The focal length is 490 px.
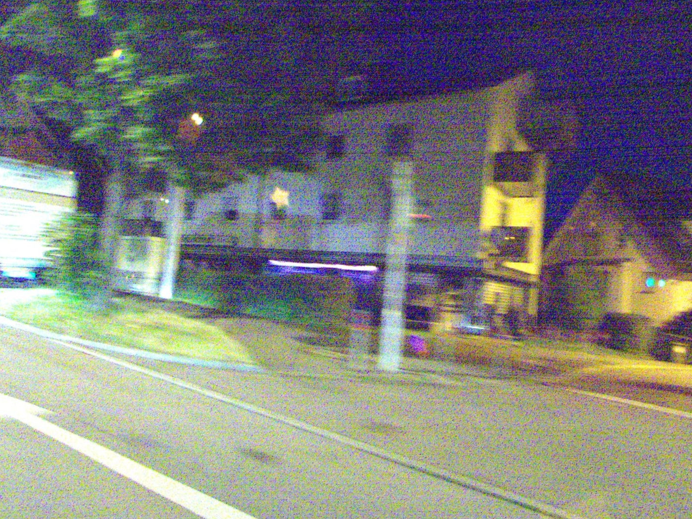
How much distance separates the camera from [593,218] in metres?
35.1

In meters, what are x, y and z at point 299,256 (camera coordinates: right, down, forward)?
(-2.11, -0.11, 22.14)

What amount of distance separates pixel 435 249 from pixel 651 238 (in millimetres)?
18742

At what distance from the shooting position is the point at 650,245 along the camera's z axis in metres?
31.0

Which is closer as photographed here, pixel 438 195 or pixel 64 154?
pixel 438 195

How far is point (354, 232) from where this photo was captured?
21231mm

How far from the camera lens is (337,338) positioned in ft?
36.5

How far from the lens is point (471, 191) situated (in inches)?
737

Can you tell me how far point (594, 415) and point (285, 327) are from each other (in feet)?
23.1

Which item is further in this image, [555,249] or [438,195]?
[555,249]

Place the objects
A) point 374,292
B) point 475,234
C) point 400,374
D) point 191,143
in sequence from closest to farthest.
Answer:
point 400,374, point 191,143, point 475,234, point 374,292

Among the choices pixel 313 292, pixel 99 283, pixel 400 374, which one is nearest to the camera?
pixel 400 374

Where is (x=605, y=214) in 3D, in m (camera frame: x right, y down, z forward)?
(17.65, -2.93, 34.30)

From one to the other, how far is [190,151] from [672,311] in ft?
101

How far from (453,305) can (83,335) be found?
15.2 meters

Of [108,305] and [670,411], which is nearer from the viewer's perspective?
[670,411]

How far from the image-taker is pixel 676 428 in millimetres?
6602

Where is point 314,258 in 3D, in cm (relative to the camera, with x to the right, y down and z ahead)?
(-141, -3, 2174)

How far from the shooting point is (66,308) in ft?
31.8

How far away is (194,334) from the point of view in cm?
882

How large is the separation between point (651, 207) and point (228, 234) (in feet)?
89.4

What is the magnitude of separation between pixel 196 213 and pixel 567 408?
75.2 feet

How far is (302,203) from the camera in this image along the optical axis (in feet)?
74.7
